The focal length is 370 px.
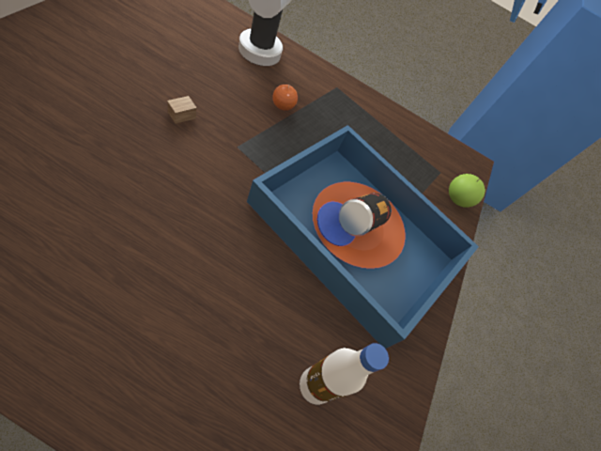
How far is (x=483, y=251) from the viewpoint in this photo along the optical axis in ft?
7.271

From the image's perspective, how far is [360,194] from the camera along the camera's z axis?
0.864 meters

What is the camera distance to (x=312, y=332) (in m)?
0.679

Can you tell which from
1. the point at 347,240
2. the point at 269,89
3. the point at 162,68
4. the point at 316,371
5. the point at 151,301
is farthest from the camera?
the point at 269,89

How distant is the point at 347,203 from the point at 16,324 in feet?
1.900

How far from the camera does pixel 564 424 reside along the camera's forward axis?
179.0cm

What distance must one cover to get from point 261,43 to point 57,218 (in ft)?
2.169

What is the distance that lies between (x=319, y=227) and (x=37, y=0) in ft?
2.888

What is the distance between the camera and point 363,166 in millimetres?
896

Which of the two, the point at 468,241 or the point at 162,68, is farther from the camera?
the point at 162,68

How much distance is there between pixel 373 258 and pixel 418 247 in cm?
13.4

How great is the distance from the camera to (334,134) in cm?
85.1

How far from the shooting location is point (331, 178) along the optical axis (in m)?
0.877

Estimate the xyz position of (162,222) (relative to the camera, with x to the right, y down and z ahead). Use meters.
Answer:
(-0.261, -0.006, 0.706)

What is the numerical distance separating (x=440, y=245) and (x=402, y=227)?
0.102m

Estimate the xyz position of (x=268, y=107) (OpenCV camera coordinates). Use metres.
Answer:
(-0.082, -0.299, 0.945)

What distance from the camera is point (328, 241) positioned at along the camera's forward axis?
76.8 centimetres

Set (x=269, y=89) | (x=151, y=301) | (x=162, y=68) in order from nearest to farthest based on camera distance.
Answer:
(x=151, y=301), (x=162, y=68), (x=269, y=89)

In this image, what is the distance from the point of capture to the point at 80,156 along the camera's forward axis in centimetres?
72.8

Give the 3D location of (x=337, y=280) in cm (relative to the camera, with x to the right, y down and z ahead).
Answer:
(6.9, 10.2, 69.2)

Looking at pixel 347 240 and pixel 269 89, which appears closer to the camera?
pixel 347 240

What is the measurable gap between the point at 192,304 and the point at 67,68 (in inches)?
24.35
